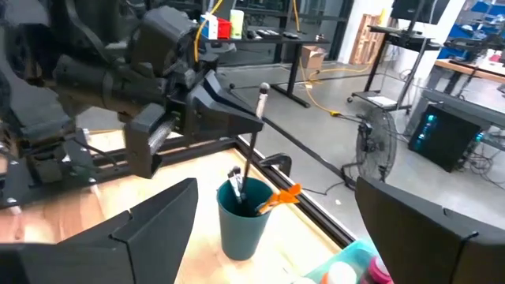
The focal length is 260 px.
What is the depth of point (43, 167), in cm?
41.2
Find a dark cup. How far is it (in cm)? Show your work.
Location: (242, 225)
Edges: (220, 221), (269, 216)
Apparent size = sqrt((269 - 220)^2 + (221 - 216)^2) = 49 px
Actual size: about 6.7 cm
Distance from the camera = focal length * actual size / apparent size = 260 * 6.7 / 49 = 35.6 cm
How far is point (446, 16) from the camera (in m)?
2.719
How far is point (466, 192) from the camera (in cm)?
209.8
